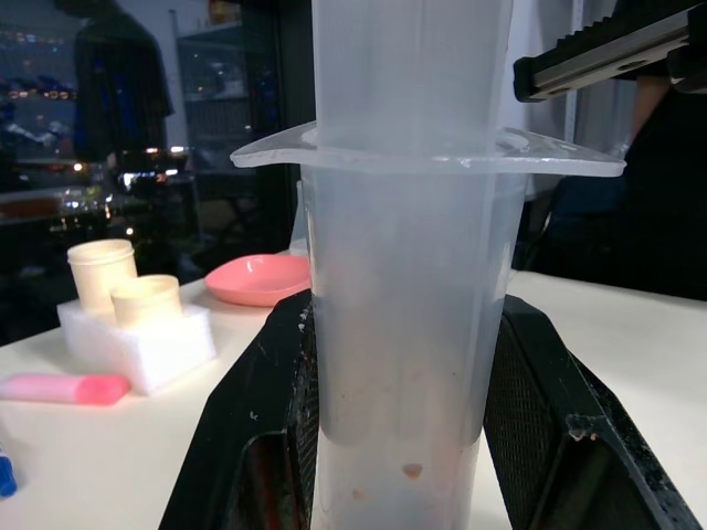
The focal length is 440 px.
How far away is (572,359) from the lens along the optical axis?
0.223 ft

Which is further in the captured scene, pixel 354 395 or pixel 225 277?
pixel 225 277

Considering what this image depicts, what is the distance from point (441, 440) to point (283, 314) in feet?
0.121

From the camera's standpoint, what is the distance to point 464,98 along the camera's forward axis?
64mm

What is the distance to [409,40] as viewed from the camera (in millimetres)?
61

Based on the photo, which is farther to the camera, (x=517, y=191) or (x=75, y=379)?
(x=75, y=379)

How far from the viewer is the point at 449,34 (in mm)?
61

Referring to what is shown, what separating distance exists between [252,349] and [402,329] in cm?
2.5

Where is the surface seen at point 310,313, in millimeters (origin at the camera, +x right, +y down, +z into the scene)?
(-8, 8, 84)

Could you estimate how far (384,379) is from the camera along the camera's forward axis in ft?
0.242

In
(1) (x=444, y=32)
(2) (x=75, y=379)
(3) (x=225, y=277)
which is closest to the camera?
(1) (x=444, y=32)

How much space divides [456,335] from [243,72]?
1065 millimetres

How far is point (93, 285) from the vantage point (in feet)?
1.407

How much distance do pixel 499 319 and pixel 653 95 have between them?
993 millimetres

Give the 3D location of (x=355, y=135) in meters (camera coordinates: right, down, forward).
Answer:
(0.000, -0.020, 0.066)

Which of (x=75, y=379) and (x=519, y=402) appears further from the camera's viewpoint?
(x=75, y=379)

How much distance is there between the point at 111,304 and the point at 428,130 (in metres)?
0.446

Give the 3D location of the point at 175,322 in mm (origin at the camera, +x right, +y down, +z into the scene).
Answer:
(-165, 50, 409)

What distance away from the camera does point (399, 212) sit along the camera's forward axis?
0.064 metres

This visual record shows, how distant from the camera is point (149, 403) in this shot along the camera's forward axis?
1.260 feet

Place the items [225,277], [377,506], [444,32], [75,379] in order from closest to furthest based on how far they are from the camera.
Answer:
1. [444,32]
2. [377,506]
3. [75,379]
4. [225,277]

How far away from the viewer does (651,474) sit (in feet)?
0.187

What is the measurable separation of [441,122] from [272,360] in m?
0.045
